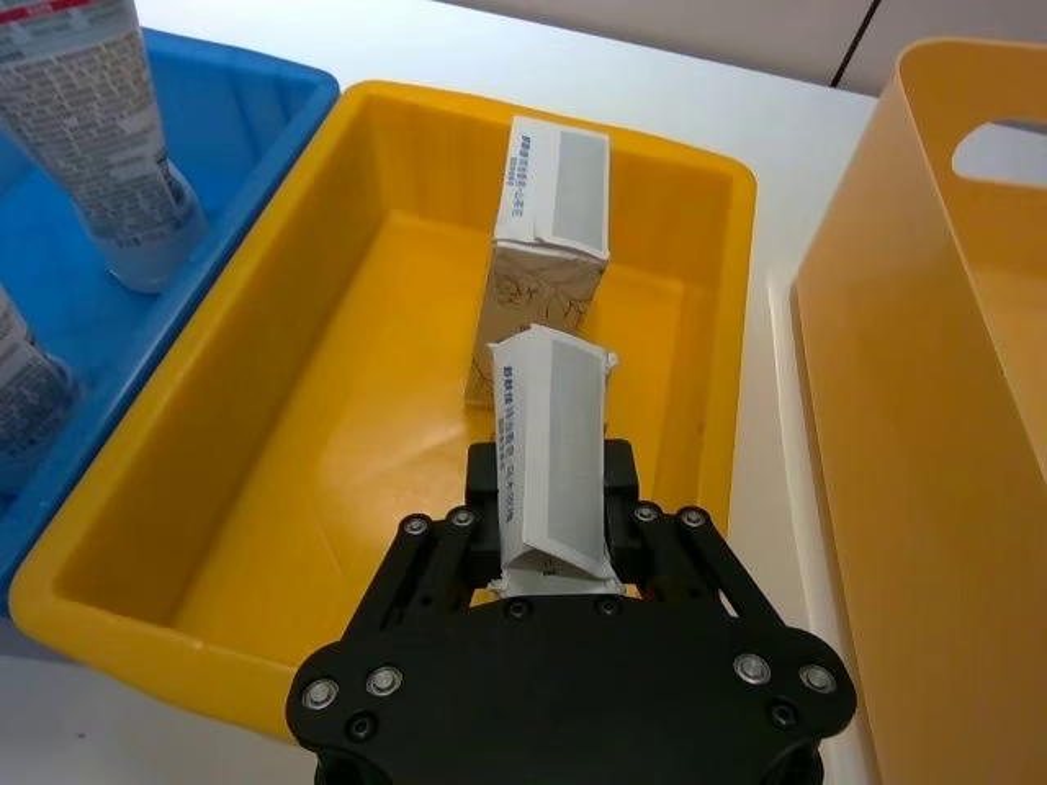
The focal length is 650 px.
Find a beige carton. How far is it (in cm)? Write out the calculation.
Location: (553, 439)
Edges: (496, 462), (604, 458)
Apparent size = √((604 - 496)² + (462 - 458)²) = 108 px
Actual size ≈ 2.6 cm
Distance = focal length × actual size / apparent size = 650 × 2.6 / 108 = 15.6 cm
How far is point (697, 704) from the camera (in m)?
0.101
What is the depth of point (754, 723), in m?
0.098
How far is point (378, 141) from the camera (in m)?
0.284
